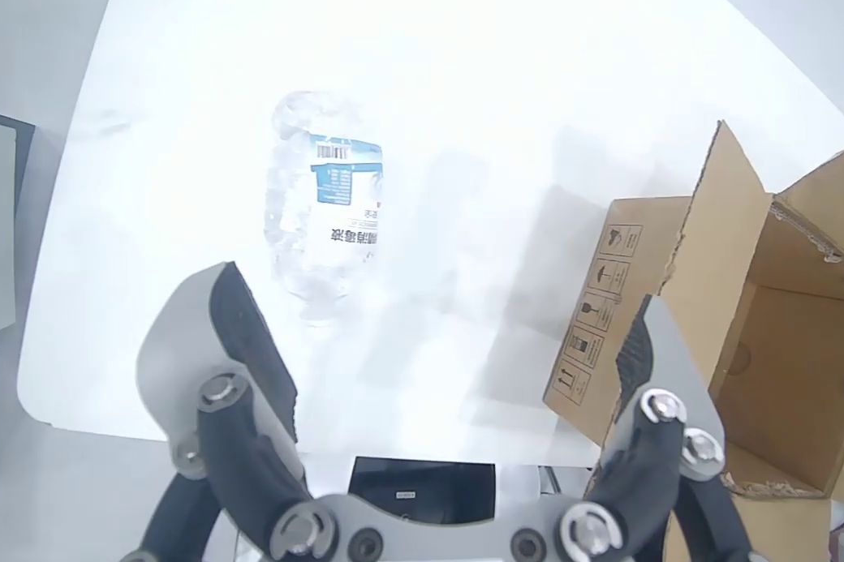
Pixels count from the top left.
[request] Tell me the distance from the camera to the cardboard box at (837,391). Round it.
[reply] 42 cm
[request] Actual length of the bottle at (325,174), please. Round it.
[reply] 18 cm
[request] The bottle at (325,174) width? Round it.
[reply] 8 cm
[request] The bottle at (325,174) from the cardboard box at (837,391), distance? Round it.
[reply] 59 cm
